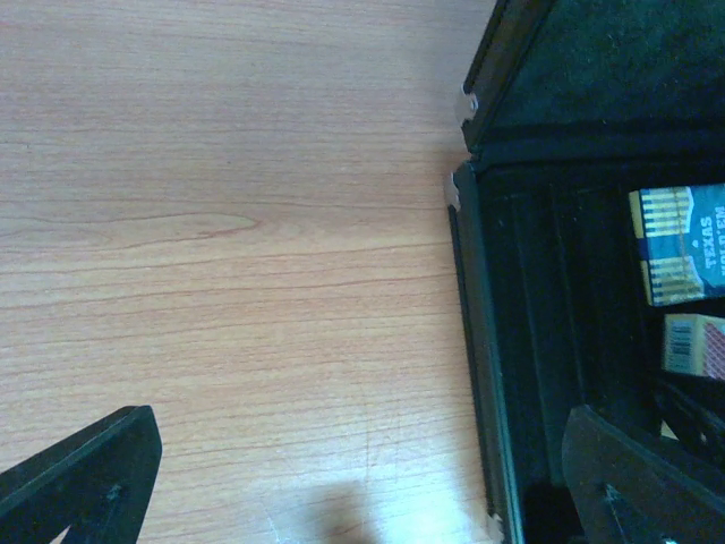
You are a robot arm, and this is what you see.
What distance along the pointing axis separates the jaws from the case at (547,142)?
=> About 16.6 cm.
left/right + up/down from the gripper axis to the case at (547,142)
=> 9.7 cm to the right, then 3.7 cm up.
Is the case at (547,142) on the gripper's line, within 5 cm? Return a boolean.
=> False
